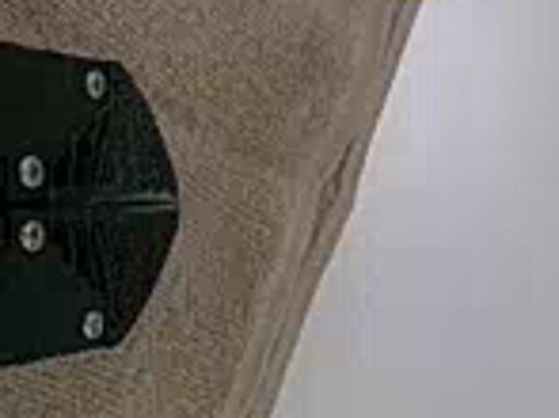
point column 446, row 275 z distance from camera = 31 centimeters
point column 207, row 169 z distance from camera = 25 centimeters
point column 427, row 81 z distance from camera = 32 centimeters
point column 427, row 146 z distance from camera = 31 centimeters
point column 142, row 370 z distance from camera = 24 centimeters
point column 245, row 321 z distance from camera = 26 centimeters
